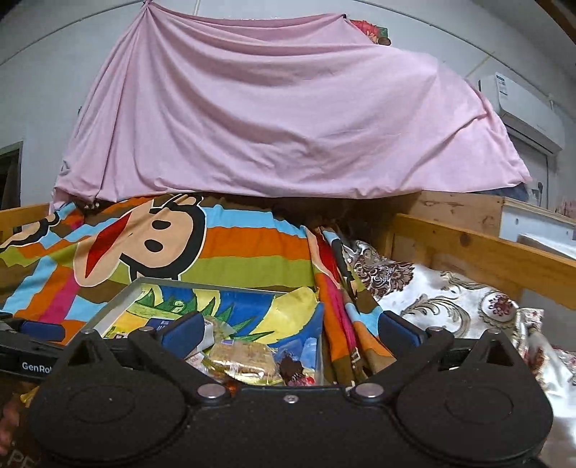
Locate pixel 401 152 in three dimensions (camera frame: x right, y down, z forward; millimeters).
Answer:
(284, -248, 621)

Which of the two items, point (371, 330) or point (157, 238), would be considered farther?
point (157, 238)

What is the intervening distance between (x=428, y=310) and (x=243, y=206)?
0.519 metres

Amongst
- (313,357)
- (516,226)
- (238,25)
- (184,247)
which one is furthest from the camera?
(238,25)

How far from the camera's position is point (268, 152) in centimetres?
68.7

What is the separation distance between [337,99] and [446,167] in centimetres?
34.0

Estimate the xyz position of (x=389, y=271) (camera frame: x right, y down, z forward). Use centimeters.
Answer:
(19.3, 4.6, 50.5)

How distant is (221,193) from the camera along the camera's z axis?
711 mm

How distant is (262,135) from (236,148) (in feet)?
0.272

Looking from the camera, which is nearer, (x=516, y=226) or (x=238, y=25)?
(x=516, y=226)

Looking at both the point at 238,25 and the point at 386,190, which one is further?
the point at 238,25

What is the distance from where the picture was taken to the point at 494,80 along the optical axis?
888mm

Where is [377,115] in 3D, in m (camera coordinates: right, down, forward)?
(0.224, -0.348, 0.615)

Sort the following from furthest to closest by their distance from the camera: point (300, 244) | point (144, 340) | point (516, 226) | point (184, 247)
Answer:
point (300, 244), point (184, 247), point (516, 226), point (144, 340)

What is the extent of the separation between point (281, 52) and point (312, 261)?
0.647 meters

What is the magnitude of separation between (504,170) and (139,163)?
110.1 centimetres

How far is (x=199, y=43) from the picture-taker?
28.21 inches

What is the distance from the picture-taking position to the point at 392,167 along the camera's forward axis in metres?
0.630

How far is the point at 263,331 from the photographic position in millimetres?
410

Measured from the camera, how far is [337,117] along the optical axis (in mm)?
633

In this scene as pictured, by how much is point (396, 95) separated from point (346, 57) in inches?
7.32

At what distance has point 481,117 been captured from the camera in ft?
1.949

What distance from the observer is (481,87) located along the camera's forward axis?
1001mm
